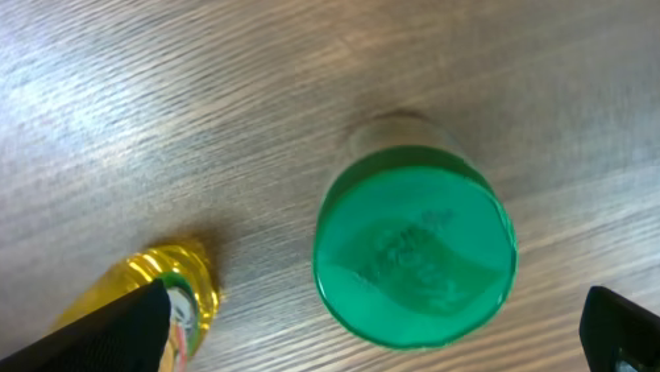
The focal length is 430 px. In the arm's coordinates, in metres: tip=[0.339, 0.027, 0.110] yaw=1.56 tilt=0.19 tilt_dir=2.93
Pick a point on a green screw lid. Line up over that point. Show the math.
Green screw lid: at (415, 264)
Going straight down, the gripper lands at: (370, 231)
Error right in the picture ≈ 0.014 m
Error up in the picture ≈ -0.012 m
Picture right, in the arm's axes = (cos(yaw), sin(yaw)) = (cos(1.56), sin(1.56)) = (0.011, 1.000)
Picture up, in the arm's axes = (-sin(yaw), cos(yaw)) = (-1.000, 0.011)
Move = error right * picture right + error up * picture up = 0.014 * (0.011, 1.000) + (-0.012) * (-1.000, 0.011) = (0.012, 0.014) m
New position = tip + move = (0.339, 0.027) + (0.012, 0.014) = (0.351, 0.041) m
Length of the move = sqrt(0.012^2 + 0.014^2) = 0.018 m
Lined up before the move (within 0.02 m)? 0.018 < 0.02, so yes
